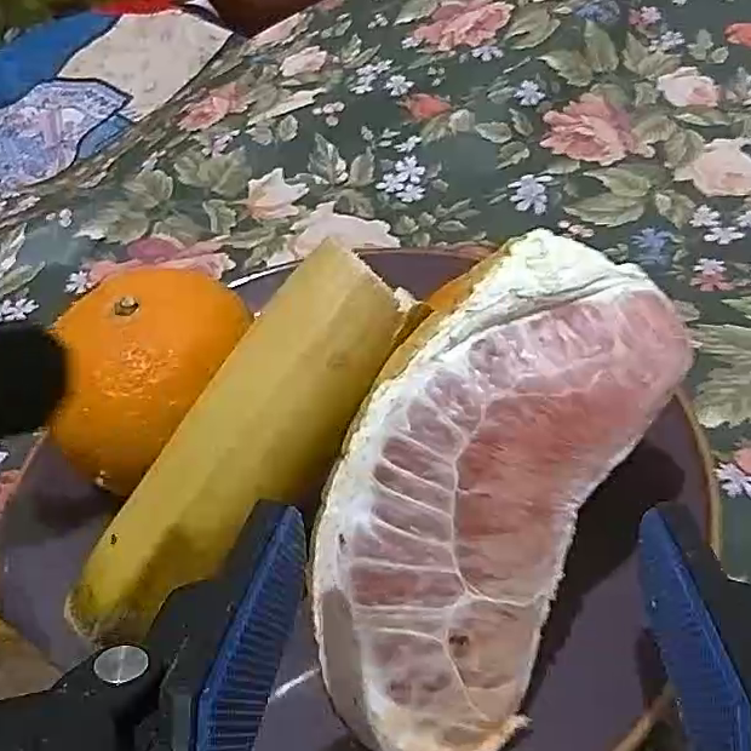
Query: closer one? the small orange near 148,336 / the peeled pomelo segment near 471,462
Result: peeled pomelo segment
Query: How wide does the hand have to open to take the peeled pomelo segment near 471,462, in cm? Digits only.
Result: 4.8
